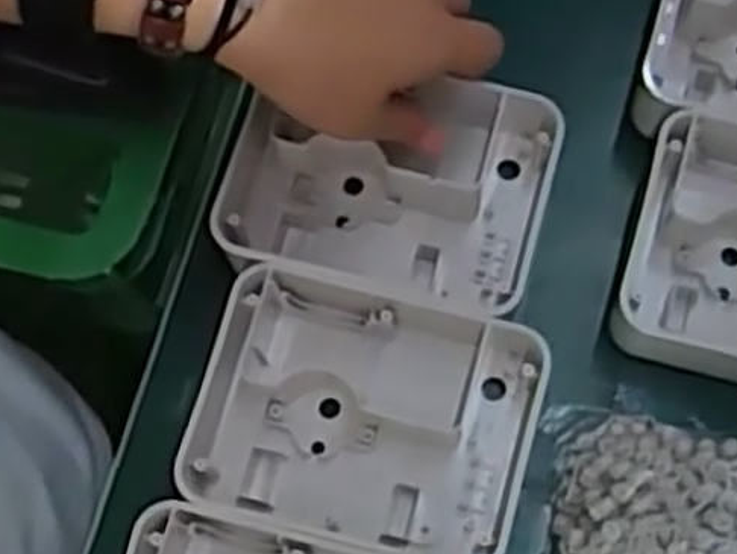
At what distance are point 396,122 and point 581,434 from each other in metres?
0.149

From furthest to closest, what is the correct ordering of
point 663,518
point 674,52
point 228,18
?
1. point 674,52
2. point 663,518
3. point 228,18

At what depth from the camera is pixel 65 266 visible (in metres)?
0.415

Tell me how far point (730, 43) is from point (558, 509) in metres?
0.225

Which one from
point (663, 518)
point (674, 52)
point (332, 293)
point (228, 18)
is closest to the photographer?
point (228, 18)

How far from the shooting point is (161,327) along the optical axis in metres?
0.515

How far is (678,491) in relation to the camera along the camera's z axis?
0.404m

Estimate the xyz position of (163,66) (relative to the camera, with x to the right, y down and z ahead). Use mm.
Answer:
(-69, -71, 394)

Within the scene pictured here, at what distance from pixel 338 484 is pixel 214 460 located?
2.04 inches

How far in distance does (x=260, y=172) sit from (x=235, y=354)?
8.2 centimetres

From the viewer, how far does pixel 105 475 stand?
48.9 centimetres

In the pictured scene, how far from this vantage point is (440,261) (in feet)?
1.565

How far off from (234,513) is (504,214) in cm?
17.4

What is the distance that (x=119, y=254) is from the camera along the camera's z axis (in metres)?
0.420

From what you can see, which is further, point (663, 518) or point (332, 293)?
point (332, 293)

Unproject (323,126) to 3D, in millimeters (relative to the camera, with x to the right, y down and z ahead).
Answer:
(-15, -53, 402)

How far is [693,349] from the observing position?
0.434m

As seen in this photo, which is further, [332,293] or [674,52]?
[674,52]

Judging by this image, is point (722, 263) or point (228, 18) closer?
point (228, 18)

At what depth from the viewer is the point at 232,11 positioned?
358mm

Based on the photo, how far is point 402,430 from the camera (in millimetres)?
457

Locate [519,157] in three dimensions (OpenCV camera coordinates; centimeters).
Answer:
(6.7, -5.3, 49.5)

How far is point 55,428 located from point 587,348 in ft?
0.713
